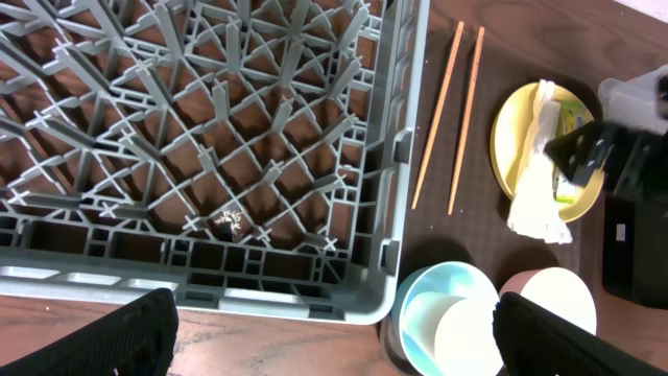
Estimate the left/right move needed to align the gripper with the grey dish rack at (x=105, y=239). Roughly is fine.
From here, 8 inches left.

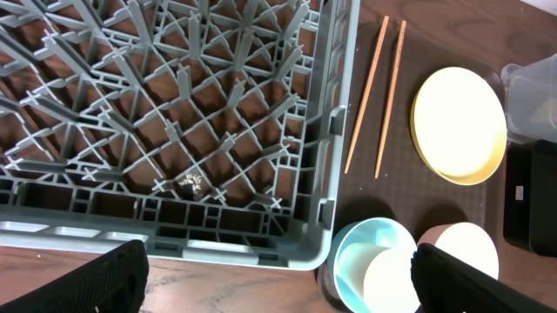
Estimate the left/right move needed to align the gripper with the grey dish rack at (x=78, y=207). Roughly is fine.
From here, 8 inches left.

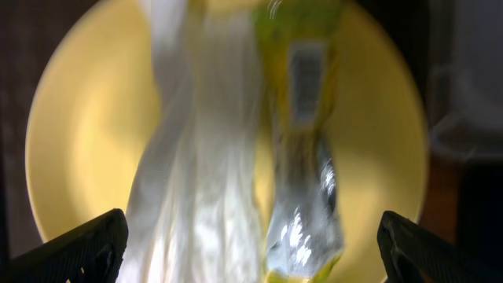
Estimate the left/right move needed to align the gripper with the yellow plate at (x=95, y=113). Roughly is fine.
From here, 3 inches left.

